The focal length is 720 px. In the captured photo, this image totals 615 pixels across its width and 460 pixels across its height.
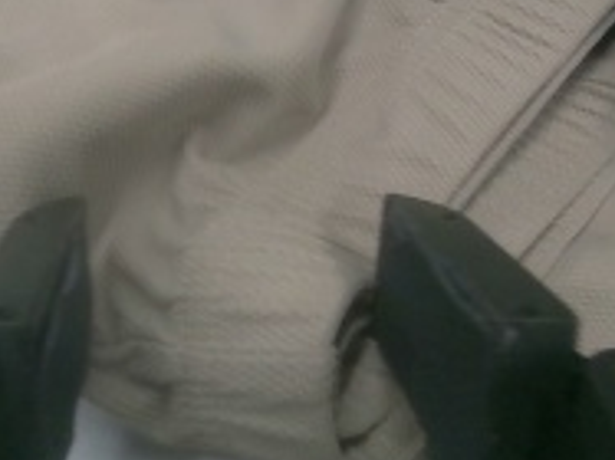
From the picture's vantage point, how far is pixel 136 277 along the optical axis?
0.319ft

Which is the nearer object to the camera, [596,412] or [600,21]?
[596,412]

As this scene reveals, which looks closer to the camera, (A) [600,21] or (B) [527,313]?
(B) [527,313]

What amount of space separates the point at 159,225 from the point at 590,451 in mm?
62

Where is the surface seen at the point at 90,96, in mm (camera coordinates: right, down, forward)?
(-33, -21, 105)

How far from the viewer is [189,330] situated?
9.3cm

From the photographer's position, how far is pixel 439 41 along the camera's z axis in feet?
0.463

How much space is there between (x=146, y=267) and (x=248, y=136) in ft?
0.107

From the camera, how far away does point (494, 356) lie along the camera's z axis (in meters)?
0.074

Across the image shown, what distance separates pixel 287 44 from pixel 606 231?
6.0 centimetres

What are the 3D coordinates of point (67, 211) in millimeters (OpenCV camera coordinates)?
(-33, -2, 94)

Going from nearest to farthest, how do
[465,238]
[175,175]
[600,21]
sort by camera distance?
[465,238] < [175,175] < [600,21]

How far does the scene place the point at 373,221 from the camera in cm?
10.7

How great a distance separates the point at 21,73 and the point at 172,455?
71 millimetres

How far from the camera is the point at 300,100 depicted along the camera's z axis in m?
0.125

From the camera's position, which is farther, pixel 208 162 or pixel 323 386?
pixel 208 162

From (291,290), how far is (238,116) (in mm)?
38

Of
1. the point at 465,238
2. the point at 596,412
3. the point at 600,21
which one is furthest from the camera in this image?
the point at 600,21

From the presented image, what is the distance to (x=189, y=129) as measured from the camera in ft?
0.379

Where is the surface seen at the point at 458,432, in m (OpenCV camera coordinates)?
(0.015, 0.021, 0.079)

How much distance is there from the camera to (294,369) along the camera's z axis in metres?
0.089

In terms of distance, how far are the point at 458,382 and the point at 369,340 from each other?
20 mm

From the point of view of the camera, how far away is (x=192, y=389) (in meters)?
0.090
